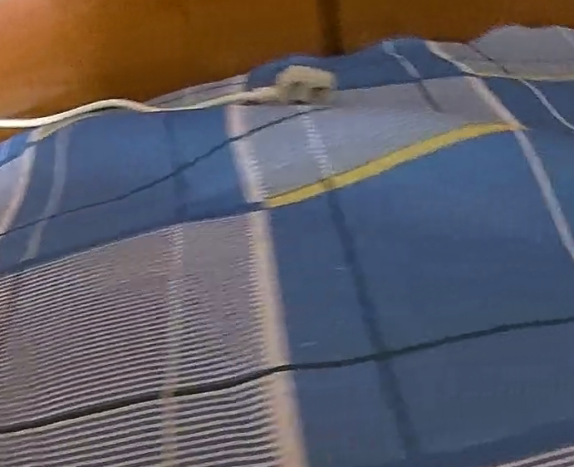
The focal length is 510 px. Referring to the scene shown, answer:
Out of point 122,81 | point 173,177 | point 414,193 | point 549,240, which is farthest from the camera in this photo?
point 122,81

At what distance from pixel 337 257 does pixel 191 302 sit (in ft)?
0.21

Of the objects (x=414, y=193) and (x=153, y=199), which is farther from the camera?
(x=153, y=199)

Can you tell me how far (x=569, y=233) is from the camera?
20.2 centimetres

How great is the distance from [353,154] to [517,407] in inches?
5.97

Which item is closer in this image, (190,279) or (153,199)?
(190,279)

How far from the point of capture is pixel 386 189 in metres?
0.24

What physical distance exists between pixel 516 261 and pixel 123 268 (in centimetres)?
18.0

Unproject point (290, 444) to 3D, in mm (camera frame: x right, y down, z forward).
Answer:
(0, 64, 146)

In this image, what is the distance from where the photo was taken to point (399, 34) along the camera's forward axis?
448mm

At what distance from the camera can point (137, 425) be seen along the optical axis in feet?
0.54

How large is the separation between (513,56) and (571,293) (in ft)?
0.99

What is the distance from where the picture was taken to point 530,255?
0.652ft

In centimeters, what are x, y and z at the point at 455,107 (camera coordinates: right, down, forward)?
(10.8, -8.8, 32.3)

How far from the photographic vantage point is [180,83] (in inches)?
17.78

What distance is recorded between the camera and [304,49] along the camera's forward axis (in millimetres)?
450

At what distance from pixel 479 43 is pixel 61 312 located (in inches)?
16.06

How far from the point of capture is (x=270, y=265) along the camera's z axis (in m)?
0.22

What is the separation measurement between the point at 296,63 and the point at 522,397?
36.4 cm

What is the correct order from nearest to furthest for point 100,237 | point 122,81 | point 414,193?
point 414,193 → point 100,237 → point 122,81

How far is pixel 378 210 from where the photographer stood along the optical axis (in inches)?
9.25

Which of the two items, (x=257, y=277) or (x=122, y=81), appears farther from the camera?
(x=122, y=81)

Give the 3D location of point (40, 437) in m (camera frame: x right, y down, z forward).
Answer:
(-0.097, 0.070, 0.168)
